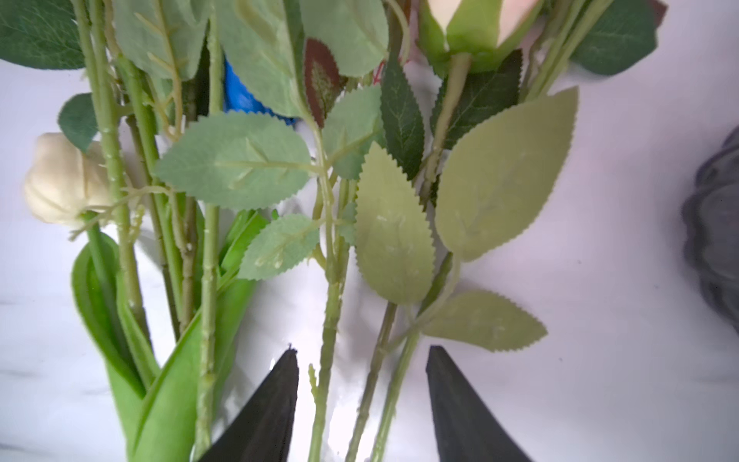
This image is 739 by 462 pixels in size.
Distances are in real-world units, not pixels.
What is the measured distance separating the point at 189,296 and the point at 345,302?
0.06m

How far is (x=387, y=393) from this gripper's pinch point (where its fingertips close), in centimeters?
3.2

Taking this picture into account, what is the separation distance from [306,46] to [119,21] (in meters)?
0.07

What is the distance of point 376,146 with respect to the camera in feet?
0.28

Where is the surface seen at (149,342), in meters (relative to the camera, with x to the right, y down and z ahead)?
(-0.082, 0.044, 0.100)

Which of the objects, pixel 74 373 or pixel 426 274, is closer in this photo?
pixel 426 274

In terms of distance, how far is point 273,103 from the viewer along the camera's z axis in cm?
8.2

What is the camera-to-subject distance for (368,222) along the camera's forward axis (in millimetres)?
92

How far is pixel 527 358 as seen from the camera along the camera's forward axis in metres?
0.11

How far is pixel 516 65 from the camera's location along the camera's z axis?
93 mm

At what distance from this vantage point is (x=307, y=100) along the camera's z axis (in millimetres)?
82

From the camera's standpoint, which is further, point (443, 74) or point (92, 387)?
point (92, 387)

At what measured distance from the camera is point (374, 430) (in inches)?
4.55

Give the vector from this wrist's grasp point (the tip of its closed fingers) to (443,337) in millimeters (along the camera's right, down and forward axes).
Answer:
(34, -6, 11)

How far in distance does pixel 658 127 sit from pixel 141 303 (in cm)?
22.7

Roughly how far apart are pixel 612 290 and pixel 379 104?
0.12 metres

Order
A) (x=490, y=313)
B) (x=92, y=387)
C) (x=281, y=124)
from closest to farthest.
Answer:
(x=281, y=124), (x=490, y=313), (x=92, y=387)

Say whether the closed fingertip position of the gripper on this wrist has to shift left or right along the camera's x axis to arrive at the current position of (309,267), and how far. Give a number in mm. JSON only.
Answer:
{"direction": "left", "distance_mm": 25}

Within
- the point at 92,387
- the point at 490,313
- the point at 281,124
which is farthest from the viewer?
the point at 92,387

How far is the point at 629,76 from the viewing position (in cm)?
11.2

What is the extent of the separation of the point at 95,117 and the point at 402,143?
0.13 metres

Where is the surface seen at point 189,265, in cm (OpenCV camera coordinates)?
(-6.9, 1.6, 10.4)

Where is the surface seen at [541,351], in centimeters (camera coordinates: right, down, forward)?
(7.7, 5.2, 11.0)

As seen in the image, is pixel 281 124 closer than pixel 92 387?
Yes

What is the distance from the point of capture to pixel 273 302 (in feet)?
0.40

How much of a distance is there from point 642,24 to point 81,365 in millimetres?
292

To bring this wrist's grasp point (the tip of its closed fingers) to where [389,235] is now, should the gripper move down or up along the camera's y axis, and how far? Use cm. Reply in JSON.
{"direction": "up", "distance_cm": 4.6}
